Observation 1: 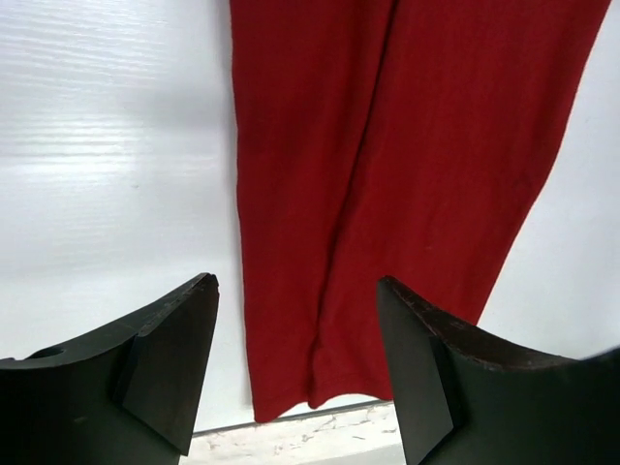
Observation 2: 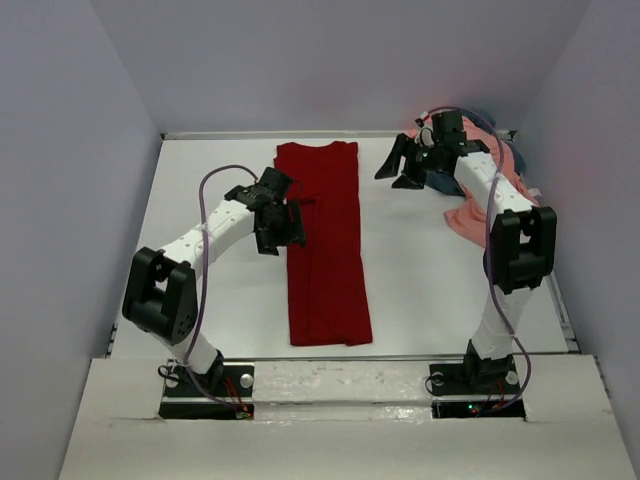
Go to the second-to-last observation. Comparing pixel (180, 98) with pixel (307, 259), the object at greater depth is pixel (307, 259).
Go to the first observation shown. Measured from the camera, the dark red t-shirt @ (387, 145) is 212 millimetres away.
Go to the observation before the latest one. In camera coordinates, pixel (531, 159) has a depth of 247 millimetres.
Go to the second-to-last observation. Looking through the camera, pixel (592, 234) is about 323 millimetres away.
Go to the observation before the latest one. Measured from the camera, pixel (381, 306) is 139 millimetres away.
